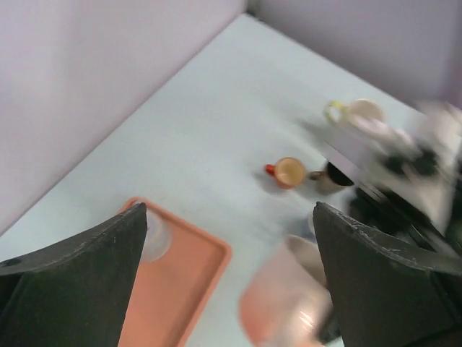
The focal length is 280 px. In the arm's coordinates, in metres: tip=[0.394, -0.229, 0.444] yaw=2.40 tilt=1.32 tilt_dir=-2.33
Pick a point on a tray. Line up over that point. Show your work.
Tray: at (188, 289)
Spot straight below the gripper: (216, 276)
Offset right in the image ≈ -0.050 m
Offset up in the image ≈ -0.020 m
Image right, in the arm's axes = (cos(yaw), sin(yaw)) = (cos(2.40), sin(2.40)) = (-0.737, 0.675)
Image up, in the arm's axes = (-sin(yaw), cos(yaw)) = (-0.675, -0.737)
Move = offset right · image right + offset up · image up = -0.050 · (-0.737, 0.675) + (-0.020) · (-0.675, -0.737) = (0.050, -0.019) m
New position = tip + move = (0.394, -0.229) + (0.050, -0.019) = (0.444, -0.248) m
Distance to move = √(0.050² + (-0.019)²) = 0.053 m
Lined up already (within 0.02 m)? 0.053 ≥ 0.02, so no
